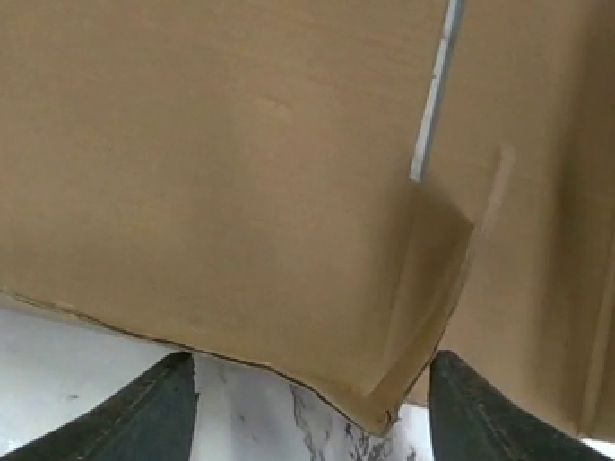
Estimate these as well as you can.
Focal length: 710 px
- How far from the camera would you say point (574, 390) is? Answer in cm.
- Roughly 18.8 centimetres from the viewpoint.
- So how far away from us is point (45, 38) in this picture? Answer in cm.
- About 19.3 centimetres from the camera.
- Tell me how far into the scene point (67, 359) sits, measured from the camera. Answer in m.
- It's about 0.180 metres away.
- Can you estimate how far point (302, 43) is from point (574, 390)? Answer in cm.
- About 12.1 centimetres.
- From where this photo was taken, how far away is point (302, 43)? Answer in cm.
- Close to 19.8 centimetres.
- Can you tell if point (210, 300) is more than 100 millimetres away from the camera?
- yes
